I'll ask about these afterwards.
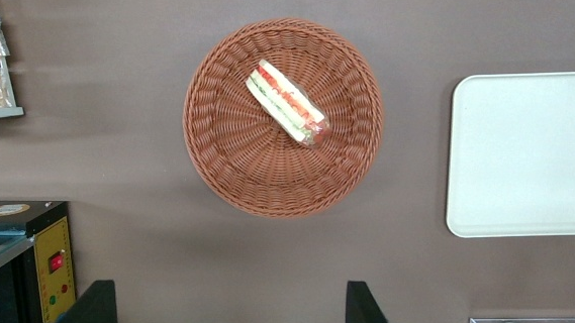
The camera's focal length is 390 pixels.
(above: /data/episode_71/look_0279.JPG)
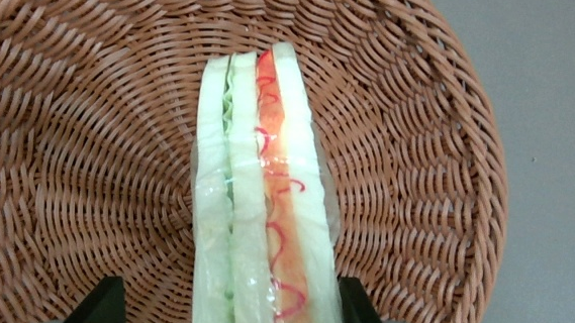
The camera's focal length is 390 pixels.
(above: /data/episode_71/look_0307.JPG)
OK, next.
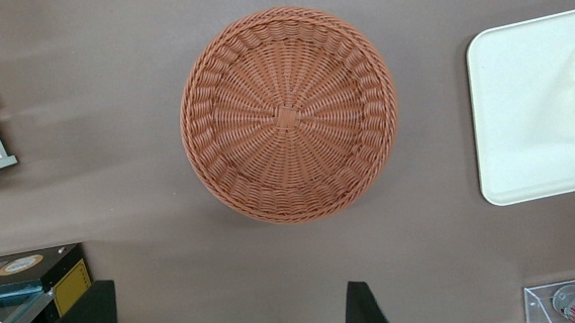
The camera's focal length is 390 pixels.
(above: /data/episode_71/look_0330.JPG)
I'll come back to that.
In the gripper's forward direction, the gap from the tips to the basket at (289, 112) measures 42.4 centimeters.
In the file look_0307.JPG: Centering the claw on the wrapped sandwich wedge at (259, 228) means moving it 1.1 centimeters to the right and 3.4 centimeters up.
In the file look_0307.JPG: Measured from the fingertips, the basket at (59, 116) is 14.6 centimeters away.
